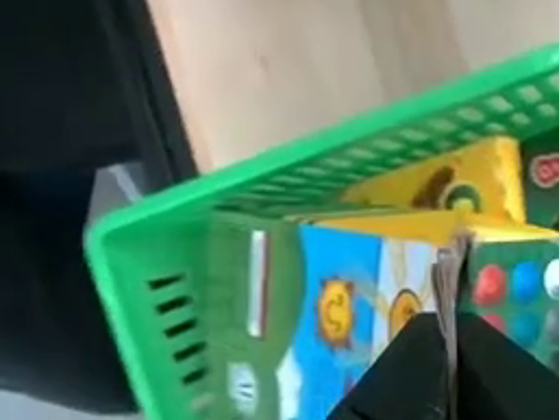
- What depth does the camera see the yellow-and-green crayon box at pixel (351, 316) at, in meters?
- 0.159 m
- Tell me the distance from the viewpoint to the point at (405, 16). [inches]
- 8.2 in
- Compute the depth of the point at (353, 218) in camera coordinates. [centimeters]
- 16.1 cm
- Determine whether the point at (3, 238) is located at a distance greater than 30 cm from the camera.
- yes
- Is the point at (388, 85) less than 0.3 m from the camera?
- yes
